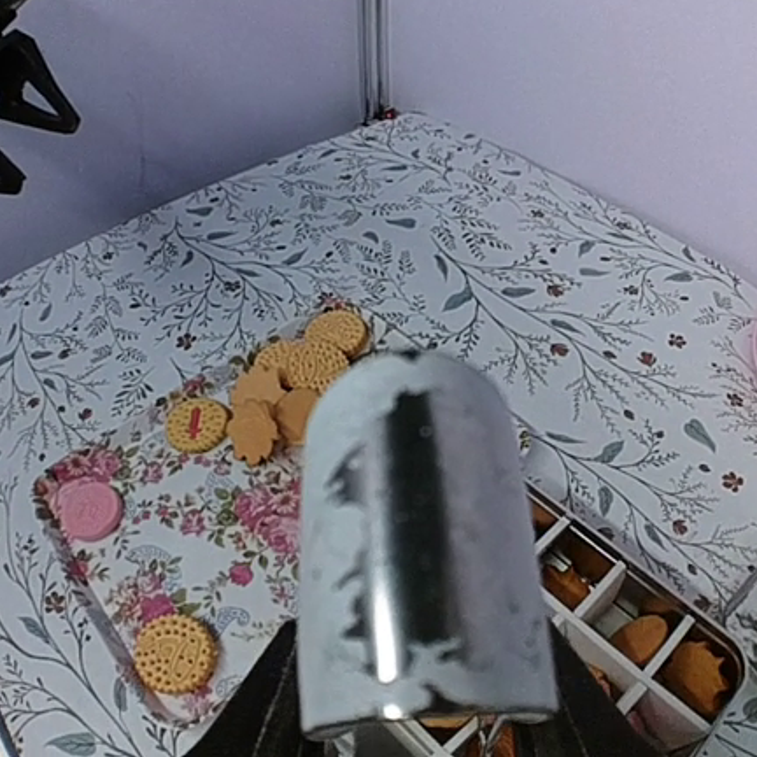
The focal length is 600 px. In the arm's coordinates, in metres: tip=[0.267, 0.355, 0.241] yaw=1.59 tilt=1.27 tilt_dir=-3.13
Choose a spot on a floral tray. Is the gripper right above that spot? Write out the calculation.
Floral tray: at (202, 547)
Where the gripper would land: (416, 643)
Error right in the picture: about -0.130 m
Error up in the picture: about 0.132 m
Picture right, in the arm's axes = (cos(yaw), sin(yaw)) = (cos(1.59), sin(1.59)) = (-0.019, 1.000)
Picture up, in the arm's axes = (-sin(yaw), cos(yaw)) = (-1.000, -0.019)
Move = error right * picture right + error up * picture up = -0.130 * (-0.019, 1.000) + 0.132 * (-1.000, -0.019) = (-0.130, -0.133) m
Goal = tip + move = (0.267, 0.355) + (-0.130, -0.133) = (0.137, 0.222) m
Distance to move = sqrt((-0.130)^2 + (-0.133)^2) = 0.186 m
Lined up (within 0.02 m)? 0.186 >= 0.02, so no
